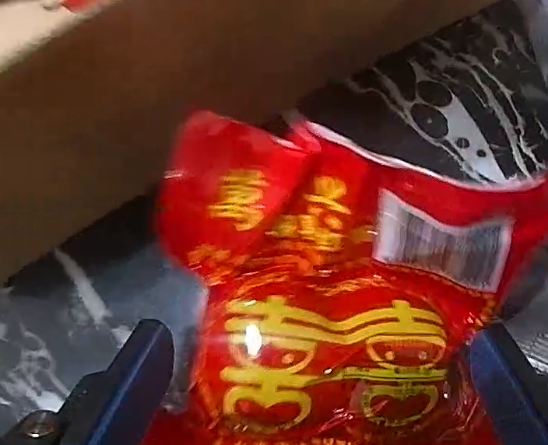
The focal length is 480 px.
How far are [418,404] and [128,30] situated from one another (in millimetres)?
100

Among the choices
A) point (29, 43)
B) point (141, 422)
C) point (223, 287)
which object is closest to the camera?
point (29, 43)

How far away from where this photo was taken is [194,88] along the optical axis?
0.104 metres

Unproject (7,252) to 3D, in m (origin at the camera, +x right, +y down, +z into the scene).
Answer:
(-0.080, 0.010, 0.128)

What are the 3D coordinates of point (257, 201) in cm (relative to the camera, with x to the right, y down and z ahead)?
(-0.4, -0.5, 10.4)

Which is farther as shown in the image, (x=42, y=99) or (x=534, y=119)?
(x=534, y=119)

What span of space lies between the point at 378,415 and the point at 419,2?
0.364 ft

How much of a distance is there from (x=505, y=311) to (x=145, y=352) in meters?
0.092

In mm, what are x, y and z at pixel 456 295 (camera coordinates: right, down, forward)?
(43, 18, 107)

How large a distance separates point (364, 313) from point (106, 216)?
88mm

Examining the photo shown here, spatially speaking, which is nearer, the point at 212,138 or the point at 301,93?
the point at 212,138

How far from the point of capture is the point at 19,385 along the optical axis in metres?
0.138

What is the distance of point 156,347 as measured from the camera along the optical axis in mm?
101

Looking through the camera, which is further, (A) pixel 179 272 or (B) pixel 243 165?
(A) pixel 179 272

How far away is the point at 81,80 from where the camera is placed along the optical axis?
0.258 feet

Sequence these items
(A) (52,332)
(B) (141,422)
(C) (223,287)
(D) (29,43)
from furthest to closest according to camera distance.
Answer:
(A) (52,332) → (C) (223,287) → (B) (141,422) → (D) (29,43)

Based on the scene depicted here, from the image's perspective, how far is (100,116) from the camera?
93mm

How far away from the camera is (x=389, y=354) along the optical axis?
0.337 feet

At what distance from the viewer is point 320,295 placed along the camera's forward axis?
10.7cm

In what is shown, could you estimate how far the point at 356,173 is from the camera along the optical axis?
3.70 inches

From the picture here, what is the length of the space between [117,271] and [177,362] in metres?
0.035

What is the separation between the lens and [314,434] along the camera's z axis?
10.3cm

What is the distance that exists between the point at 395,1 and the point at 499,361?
0.093 m
